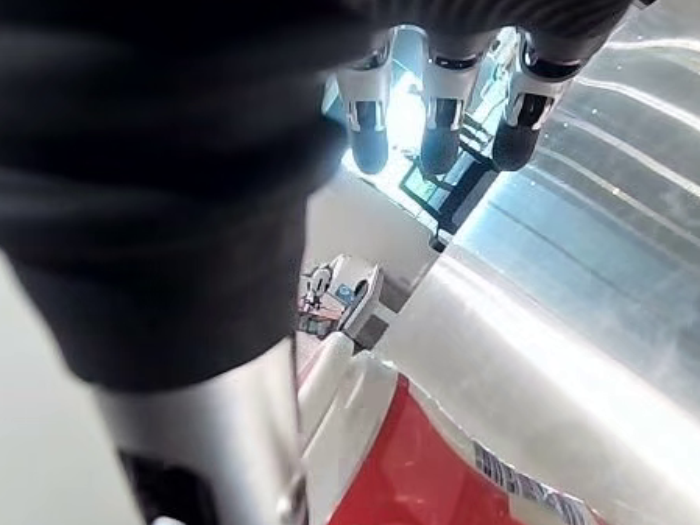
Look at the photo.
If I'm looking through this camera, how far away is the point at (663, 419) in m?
Approximately 0.166 meters

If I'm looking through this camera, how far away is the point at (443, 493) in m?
Approximately 0.106 meters

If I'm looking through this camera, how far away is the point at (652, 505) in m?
Approximately 0.157 meters

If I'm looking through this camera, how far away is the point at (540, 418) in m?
Approximately 0.222 meters

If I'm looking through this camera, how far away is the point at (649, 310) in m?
Approximately 0.192 meters

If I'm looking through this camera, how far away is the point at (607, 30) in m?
Approximately 0.098 meters

